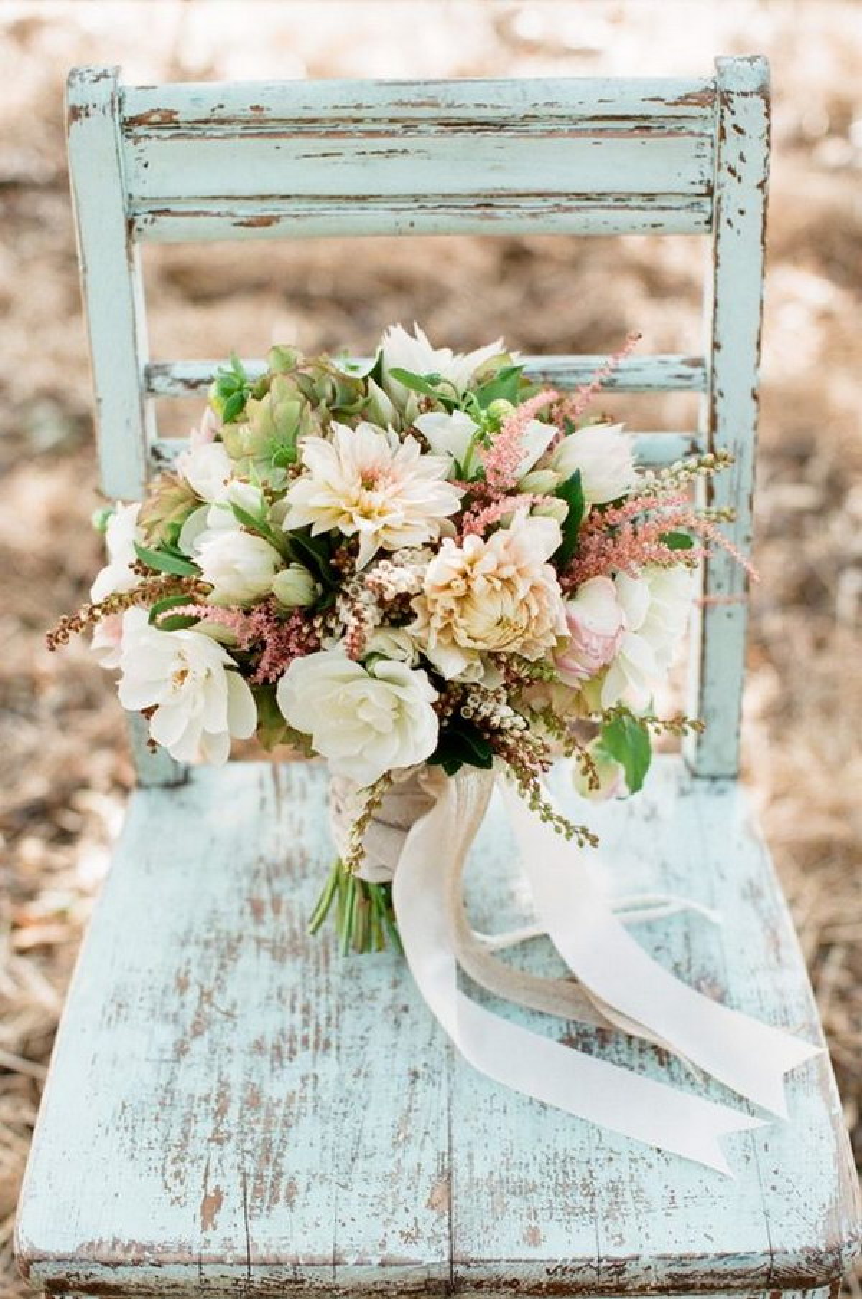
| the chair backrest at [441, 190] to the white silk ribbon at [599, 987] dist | 0.44 m. |
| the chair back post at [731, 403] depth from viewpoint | 1.37 m. |
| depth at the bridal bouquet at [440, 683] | 1.19 m. |
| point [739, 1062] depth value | 1.26 m. |
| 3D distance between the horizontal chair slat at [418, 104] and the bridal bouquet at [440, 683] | 0.34 m. |
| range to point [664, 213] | 1.34 m. |
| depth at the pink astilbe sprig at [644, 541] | 1.19 m. |
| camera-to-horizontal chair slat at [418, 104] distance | 1.32 m. |
